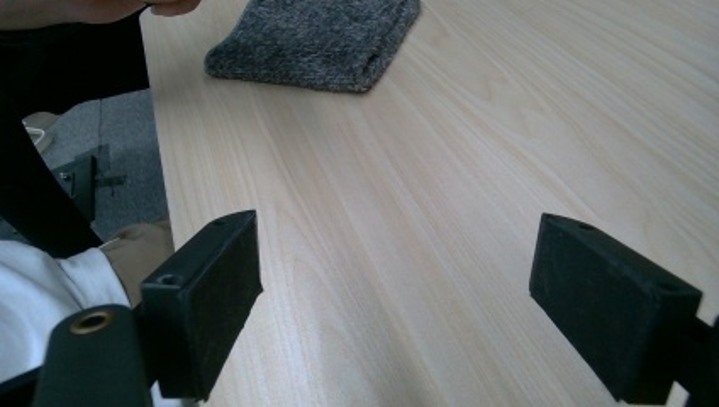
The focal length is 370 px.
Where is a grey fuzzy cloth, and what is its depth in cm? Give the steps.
Pixel: (316, 44)
Edge pixels: (217, 45), (399, 45)
Span in the image = 399 - 217 = 182 px
Real span ≈ 16.1 cm
Distance = focal length × real span / span in the image = 370 × 16.1 / 182 = 32.7 cm
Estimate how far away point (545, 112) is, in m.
0.252
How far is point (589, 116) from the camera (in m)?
0.245
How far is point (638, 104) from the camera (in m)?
0.244
